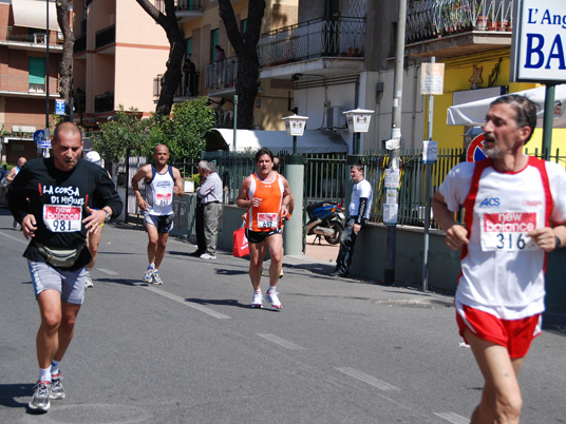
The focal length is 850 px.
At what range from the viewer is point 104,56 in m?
51.3

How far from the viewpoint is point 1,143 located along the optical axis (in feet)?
215

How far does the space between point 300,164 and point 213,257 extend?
2.58 meters

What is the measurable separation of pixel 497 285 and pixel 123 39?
45510 mm

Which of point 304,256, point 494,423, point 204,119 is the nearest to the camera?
point 494,423

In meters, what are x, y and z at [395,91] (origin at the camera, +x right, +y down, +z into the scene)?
(1.78, -1.91, 13.41)

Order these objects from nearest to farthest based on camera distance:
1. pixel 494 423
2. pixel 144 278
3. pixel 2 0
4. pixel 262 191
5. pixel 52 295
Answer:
pixel 494 423 → pixel 52 295 → pixel 262 191 → pixel 144 278 → pixel 2 0

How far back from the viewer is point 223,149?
30.5 m

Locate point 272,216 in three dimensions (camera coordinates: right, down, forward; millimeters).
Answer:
(-120, 57, 10093)

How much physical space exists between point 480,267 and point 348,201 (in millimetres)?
10603

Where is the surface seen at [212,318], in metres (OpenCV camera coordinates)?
(-0.78, 1.18, 9.43)

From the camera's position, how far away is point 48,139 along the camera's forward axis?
1582 inches

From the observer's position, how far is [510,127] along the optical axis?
429 cm

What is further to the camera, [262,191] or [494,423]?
[262,191]

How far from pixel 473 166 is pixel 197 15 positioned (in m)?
34.9

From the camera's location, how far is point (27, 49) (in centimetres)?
6597

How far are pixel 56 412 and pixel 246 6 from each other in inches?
1173

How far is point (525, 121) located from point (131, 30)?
4543 cm

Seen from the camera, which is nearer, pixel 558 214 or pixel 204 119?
pixel 558 214

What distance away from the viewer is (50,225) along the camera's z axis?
5775 mm

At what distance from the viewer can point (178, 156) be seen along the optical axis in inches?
1027

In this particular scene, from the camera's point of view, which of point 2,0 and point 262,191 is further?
point 2,0

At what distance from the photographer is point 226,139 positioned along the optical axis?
2681 centimetres
